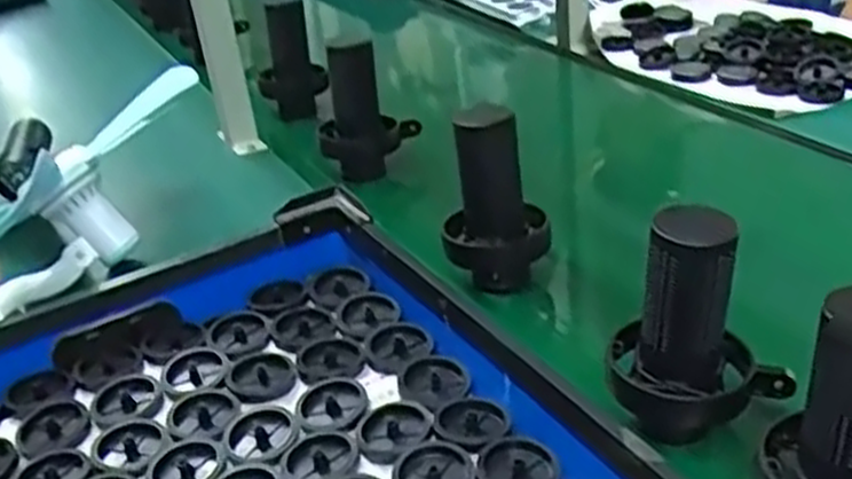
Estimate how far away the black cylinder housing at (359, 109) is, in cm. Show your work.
Edge pixels: (369, 39), (369, 181)
Physical span ≈ 16.9 cm
Span in pixels = 181 - 39 = 142 px
Focal length ≈ 890 px
Depth = focal length * physical span / span in pixels = 890 * 16.9 / 142 = 105.9 cm
